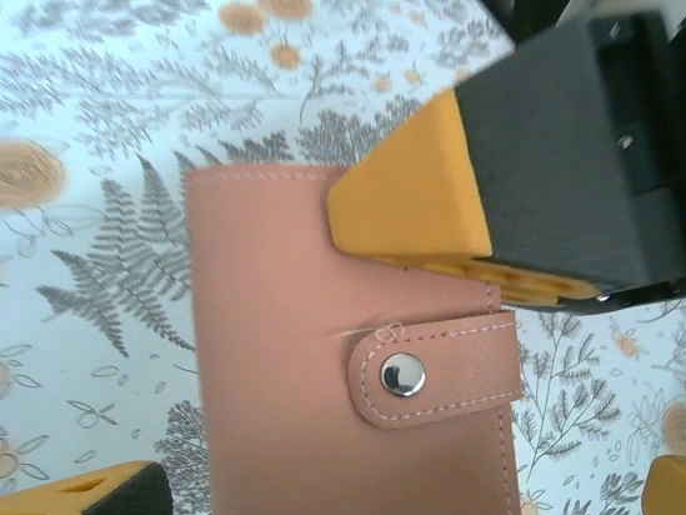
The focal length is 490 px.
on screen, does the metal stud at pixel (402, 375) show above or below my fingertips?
Above.
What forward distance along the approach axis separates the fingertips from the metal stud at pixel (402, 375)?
Approximately 21 millimeters.
